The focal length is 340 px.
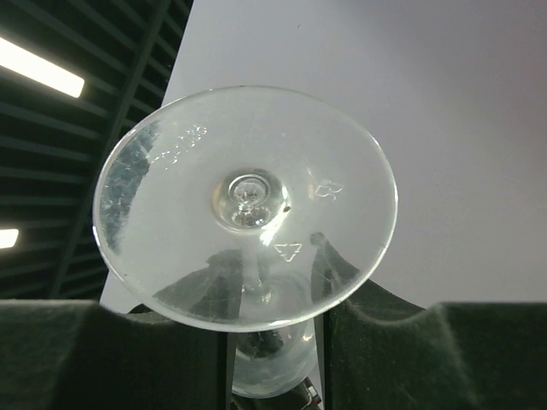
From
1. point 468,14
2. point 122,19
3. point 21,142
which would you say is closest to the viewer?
point 468,14

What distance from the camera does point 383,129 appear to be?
0.590 m

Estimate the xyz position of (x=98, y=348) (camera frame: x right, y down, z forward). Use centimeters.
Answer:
(-2.1, 1.6, 3.8)

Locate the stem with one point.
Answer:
(255, 278)

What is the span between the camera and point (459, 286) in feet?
1.848

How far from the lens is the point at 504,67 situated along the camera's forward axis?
0.541 m

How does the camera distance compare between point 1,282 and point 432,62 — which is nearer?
point 432,62

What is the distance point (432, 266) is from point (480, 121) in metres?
0.254

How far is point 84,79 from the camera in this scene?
6.242 ft

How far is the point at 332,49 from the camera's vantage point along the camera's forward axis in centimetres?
60.1

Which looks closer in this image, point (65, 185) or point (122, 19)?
point (122, 19)

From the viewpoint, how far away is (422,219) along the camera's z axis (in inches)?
22.75

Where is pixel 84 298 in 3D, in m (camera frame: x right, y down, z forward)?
(-1.699, 0.775, 2.895)

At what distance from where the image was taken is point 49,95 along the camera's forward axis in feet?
5.789

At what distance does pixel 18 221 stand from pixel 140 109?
1.072 meters

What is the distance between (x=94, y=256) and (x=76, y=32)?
1.711m

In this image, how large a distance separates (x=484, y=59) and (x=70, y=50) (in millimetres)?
1976

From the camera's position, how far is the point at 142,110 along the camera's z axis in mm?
2465
